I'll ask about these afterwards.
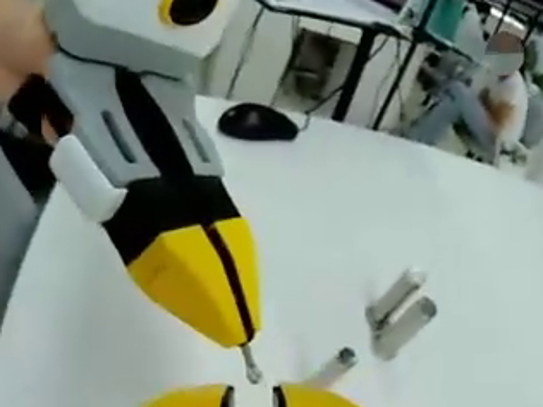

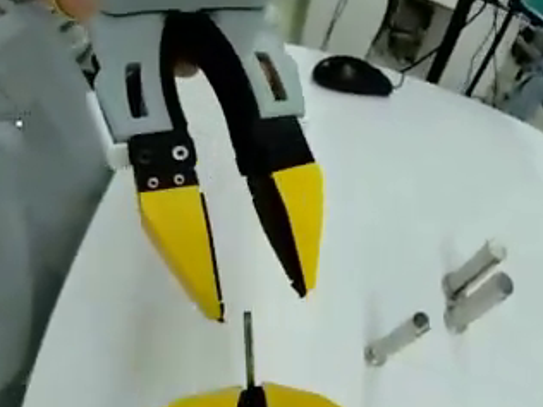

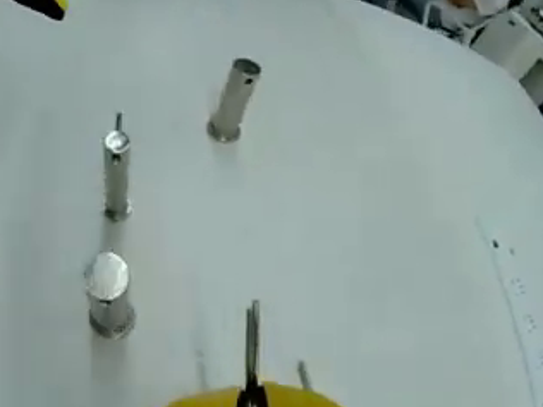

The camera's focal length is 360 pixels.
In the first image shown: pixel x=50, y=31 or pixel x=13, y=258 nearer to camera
Pixel x=50, y=31.

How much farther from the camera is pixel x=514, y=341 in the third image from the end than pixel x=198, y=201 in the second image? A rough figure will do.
209 mm.

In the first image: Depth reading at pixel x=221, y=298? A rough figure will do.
About 118 mm.

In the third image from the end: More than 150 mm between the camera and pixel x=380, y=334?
Yes.

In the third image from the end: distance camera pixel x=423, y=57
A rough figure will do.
About 1968 mm.

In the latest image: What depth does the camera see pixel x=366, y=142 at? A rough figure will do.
About 339 mm.

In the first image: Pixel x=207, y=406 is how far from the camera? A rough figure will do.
About 89 mm.

